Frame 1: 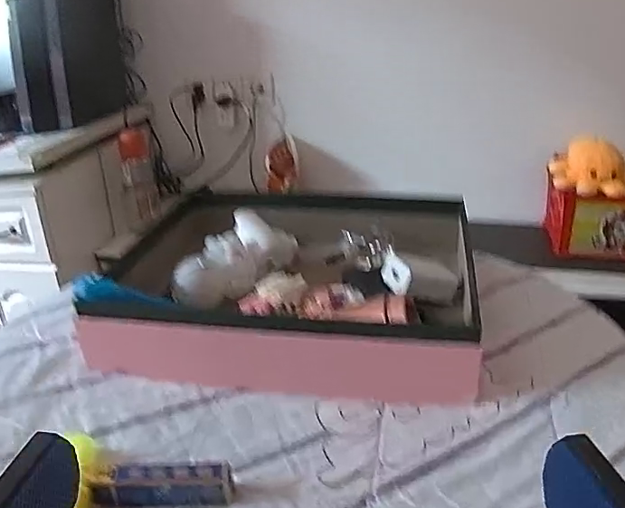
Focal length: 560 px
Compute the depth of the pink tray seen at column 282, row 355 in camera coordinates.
Around 34.4 centimeters.
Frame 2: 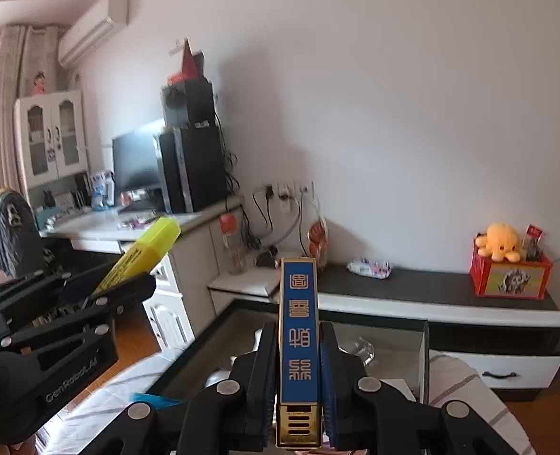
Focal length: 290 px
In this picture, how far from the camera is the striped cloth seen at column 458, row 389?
Around 25.2 centimeters.
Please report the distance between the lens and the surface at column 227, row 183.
Around 143.4 centimeters.
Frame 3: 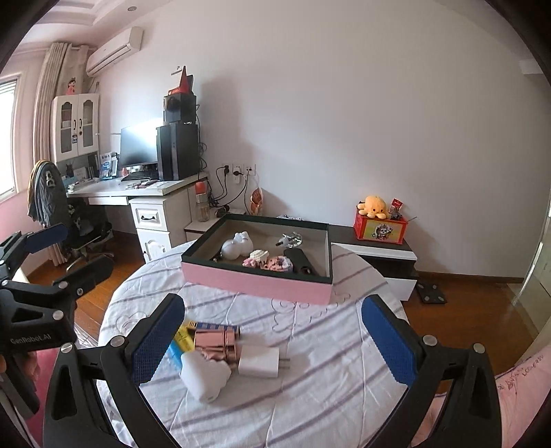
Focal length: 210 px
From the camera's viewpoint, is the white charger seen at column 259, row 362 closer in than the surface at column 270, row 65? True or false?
True.
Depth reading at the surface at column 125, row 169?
Around 158.0 centimeters.
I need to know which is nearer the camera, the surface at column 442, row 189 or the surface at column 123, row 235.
The surface at column 442, row 189.
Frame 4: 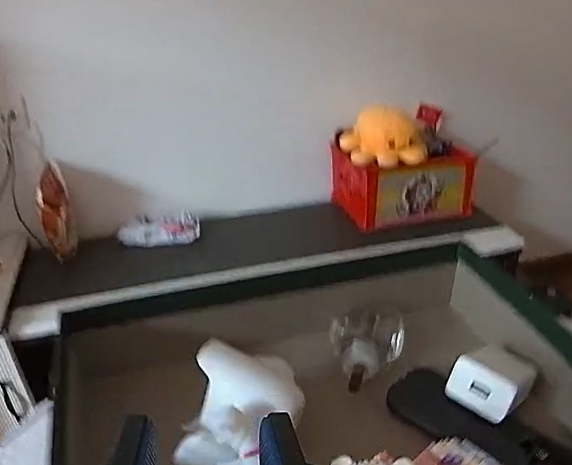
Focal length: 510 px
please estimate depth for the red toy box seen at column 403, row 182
Around 115.5 centimeters.
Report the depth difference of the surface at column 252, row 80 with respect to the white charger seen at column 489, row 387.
Around 92.8 centimeters.
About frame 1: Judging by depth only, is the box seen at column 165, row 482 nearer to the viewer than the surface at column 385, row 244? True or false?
True.
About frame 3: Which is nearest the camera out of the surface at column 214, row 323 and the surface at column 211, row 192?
The surface at column 214, row 323.
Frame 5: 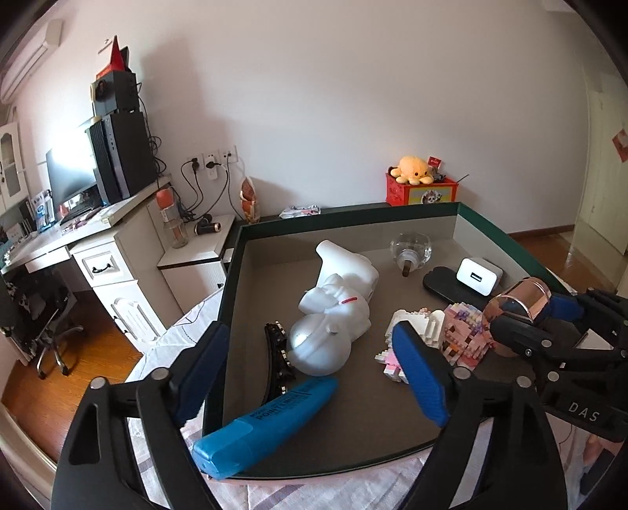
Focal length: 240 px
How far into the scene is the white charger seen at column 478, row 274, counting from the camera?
Around 18.2 centimeters.
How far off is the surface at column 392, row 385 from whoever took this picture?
Around 14.2 centimeters.
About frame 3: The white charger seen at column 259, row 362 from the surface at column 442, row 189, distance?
Around 166.2 centimeters.
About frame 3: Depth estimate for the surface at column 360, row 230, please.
Around 124.3 centimeters.
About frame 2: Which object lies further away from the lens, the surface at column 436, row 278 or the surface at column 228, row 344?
The surface at column 436, row 278.
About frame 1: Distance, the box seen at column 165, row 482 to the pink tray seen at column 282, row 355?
Around 11.2 centimeters.
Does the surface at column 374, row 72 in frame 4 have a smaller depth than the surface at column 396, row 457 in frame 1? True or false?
False.
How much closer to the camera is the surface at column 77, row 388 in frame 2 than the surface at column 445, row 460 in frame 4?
12.7 centimeters.
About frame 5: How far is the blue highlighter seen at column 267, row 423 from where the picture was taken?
Around 9.0 centimeters.
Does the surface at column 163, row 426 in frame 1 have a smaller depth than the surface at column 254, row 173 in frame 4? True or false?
True.
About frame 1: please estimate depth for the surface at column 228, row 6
Around 136.5 centimeters.
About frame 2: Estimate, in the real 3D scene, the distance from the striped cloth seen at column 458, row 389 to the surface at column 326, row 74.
Around 121.1 centimeters.
